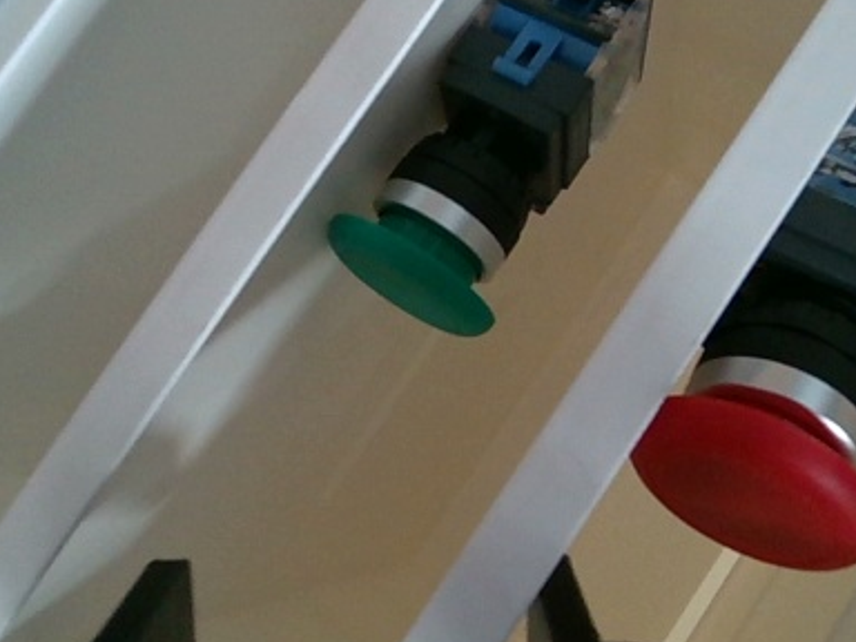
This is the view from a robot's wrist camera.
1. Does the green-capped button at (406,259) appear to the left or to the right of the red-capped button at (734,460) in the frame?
left
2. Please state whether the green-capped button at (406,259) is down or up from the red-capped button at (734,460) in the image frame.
up
